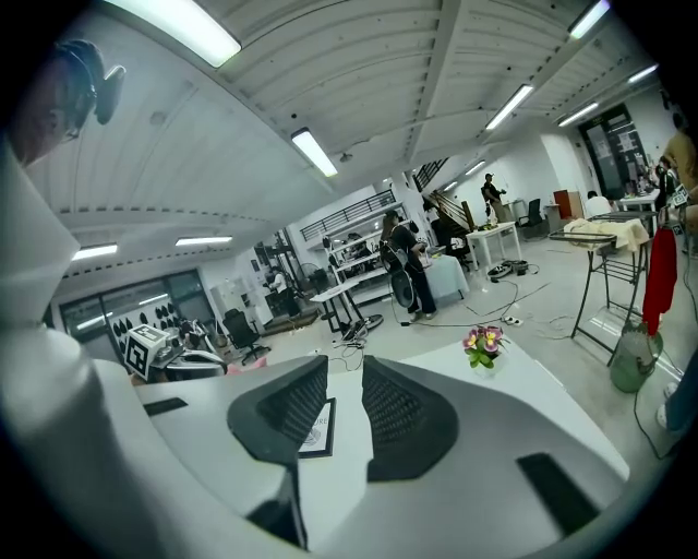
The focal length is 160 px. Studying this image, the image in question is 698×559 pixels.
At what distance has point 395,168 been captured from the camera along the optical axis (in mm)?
3406

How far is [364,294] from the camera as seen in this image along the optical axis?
391.6 centimetres

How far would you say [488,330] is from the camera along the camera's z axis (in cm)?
32.9

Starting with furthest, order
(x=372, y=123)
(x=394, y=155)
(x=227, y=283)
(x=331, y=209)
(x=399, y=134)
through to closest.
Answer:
(x=331, y=209), (x=227, y=283), (x=394, y=155), (x=399, y=134), (x=372, y=123)

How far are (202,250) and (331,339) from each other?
4.11 meters

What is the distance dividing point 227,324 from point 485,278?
5108mm

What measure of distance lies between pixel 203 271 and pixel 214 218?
201.9 centimetres

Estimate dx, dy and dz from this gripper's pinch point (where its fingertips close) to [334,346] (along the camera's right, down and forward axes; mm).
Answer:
(-244, 1045, 2361)

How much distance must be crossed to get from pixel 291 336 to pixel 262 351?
73.8 centimetres

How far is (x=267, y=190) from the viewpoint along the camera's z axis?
104.18 inches

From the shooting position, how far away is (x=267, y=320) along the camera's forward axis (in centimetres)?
465.5

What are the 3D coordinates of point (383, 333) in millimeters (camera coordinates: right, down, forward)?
(481, 825, 2297)

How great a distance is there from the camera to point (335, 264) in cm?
360.7

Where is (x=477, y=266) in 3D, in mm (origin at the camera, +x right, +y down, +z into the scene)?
(2620, -205, 2909)

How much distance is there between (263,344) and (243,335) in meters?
0.71

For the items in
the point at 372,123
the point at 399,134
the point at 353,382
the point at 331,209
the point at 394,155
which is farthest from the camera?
the point at 331,209

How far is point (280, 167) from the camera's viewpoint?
2.19 metres

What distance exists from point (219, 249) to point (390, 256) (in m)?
4.65

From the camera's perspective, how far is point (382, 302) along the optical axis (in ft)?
11.43

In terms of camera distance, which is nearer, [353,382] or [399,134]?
[353,382]

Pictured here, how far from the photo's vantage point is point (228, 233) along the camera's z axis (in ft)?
10.62

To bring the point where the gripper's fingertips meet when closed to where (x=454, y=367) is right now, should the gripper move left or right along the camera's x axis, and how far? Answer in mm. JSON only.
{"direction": "right", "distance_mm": 335}

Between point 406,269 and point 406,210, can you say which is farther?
point 406,210

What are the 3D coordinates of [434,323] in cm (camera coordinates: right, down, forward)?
(112.1, 62.3, 200.6)

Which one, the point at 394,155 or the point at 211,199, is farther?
the point at 394,155

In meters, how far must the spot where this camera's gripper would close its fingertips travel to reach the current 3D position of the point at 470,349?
0.42

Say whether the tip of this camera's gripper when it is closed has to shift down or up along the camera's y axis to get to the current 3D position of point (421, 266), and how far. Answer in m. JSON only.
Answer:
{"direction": "up", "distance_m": 0.186}
